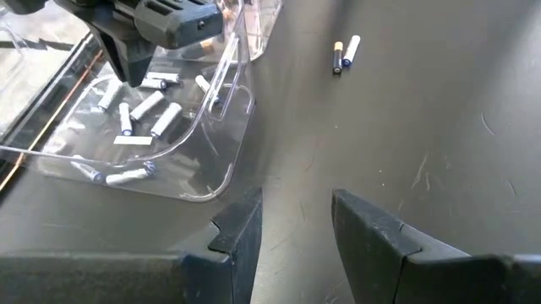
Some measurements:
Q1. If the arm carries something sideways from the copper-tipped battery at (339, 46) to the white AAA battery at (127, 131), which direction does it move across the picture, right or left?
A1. left

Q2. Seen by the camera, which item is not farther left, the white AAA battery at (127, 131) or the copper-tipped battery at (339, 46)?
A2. the copper-tipped battery

